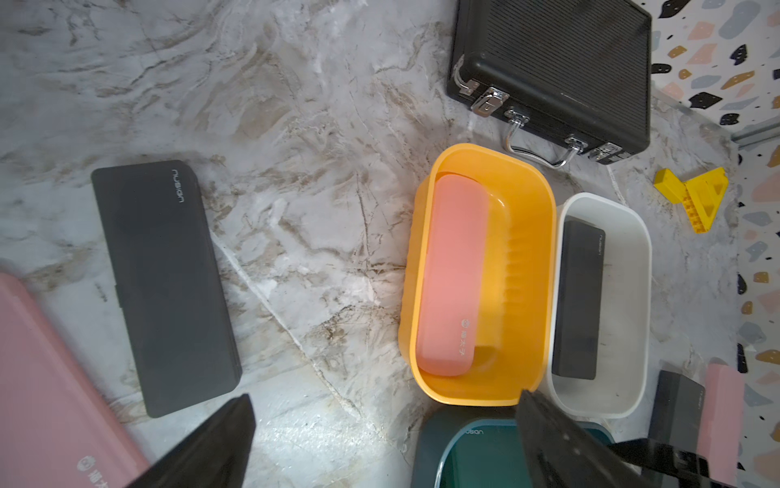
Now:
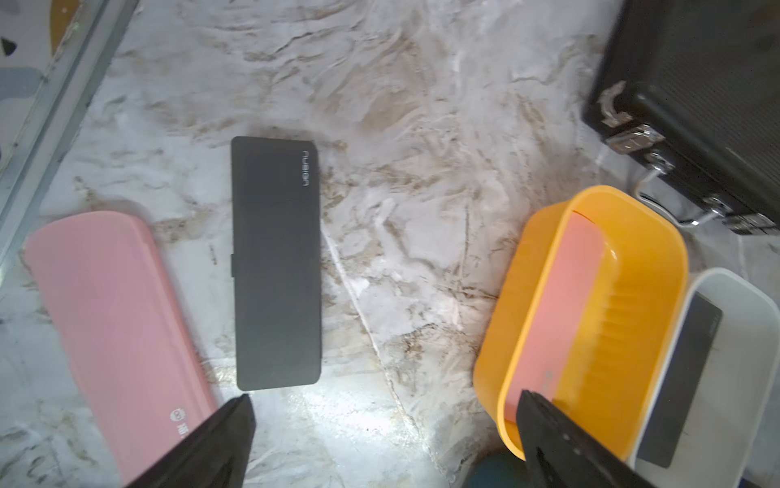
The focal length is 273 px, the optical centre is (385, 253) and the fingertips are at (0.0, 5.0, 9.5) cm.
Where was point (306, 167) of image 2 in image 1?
[178, 185]
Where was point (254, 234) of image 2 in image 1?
[136, 260]
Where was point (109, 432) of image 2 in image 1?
out of view
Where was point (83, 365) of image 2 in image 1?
out of view
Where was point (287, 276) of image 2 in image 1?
[183, 295]
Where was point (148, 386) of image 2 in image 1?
[46, 443]
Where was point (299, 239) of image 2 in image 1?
[189, 256]
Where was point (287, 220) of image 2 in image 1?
[170, 240]
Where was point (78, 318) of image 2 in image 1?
out of view
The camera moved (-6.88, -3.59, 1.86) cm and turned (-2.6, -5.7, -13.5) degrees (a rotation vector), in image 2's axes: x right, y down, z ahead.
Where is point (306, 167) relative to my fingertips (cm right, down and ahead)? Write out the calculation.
In image 1: (178, 185)
Lens distortion: small
Corrected for the turn = (178, 185) rotated by (2.6, 5.7, 13.5) degrees = (236, 135)
Disparity in x = 236 - 306 = -70 px
Pixels from centre = 236 - 385 = -149 px
Depth = (focal length * move right - pixels from centre * move ahead) / disparity = (273 * (-6.88) - (-149) * 1.86) / (-70) = (-1878.24 - (-277.14)) / (-70) = -1601.1 / (-70) = 22.9 cm
Right of the camera ~ -6.6 cm
Down from the camera ~ -6.8 cm
Offset = (right, down, depth) - fingertips = (-6.6, -6.8, 22.9) - (0.0, 5.0, 9.5) = (-6.6, -11.8, 13.4) cm
If I closed now, would that point be between the fingertips? no
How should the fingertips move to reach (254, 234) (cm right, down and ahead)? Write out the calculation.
In image 1: (136, 260)
Lens distortion: small
Corrected for the turn = (136, 260) rotated by (2.6, 5.7, 13.5) degrees = (187, 197)
Disparity in x = 187 - 254 = -67 px
Pixels from centre = 187 - 385 = -198 px
Depth = (focal length * move right - pixels from centre * move ahead) / disparity = (273 * (-6.88) - (-198) * 1.86) / (-67) = (-1878.24 - (-368.28)) / (-67) = -1509.96 / (-67) = 22.5 cm
Right of the camera = (x - centre x) * depth / focal length = (254 - 385) * 22.5 / 273 = -10.8 cm
Down from the camera = (y - centre y) * depth / focal length = (234 - 253) * 22.5 / 273 = -1.6 cm
Offset = (right, down, depth) - fingertips = (-10.8, -1.6, 22.5) - (0.0, 5.0, 9.5) = (-10.8, -6.6, 13.0) cm
If I closed now, would that point be between the fingertips? no
